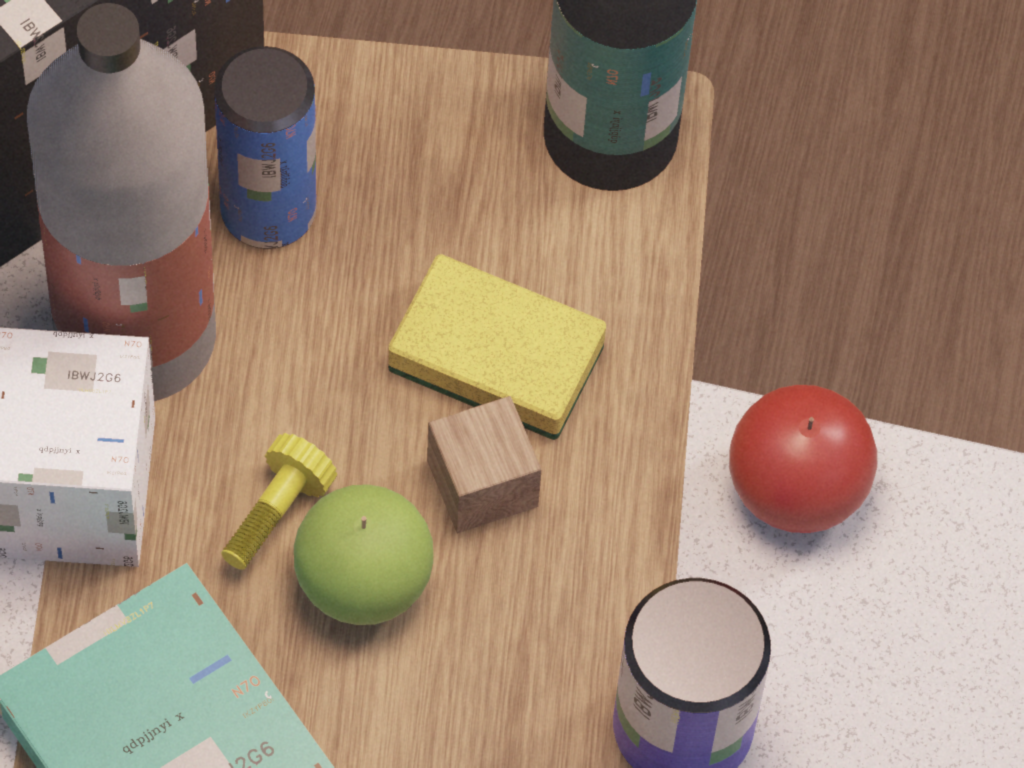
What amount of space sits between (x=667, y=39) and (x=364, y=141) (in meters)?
0.220

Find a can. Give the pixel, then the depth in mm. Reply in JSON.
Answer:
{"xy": [691, 677], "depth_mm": 2168}

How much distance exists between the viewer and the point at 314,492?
2.319 m

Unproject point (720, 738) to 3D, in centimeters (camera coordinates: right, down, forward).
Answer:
(10.6, 17.9, 220.1)

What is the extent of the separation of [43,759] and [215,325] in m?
0.274

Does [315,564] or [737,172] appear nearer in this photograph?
[315,564]

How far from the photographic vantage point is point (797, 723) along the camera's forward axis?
2.279 metres

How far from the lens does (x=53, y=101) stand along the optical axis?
213.6 centimetres

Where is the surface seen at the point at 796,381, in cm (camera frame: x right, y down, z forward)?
(20.6, -0.2, 314.7)

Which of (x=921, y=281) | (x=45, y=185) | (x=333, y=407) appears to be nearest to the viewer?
(x=45, y=185)

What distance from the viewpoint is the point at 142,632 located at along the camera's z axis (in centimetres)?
226.3

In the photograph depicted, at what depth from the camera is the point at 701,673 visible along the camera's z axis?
216.9cm

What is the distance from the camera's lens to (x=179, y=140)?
214.7 centimetres

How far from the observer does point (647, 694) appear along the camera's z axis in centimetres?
216.9

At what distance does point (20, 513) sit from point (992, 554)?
51.8 cm

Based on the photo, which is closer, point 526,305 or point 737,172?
point 526,305

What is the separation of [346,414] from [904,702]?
1.111 ft

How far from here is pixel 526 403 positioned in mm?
2328

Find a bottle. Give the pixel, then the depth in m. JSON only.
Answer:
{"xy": [125, 195], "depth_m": 2.150}
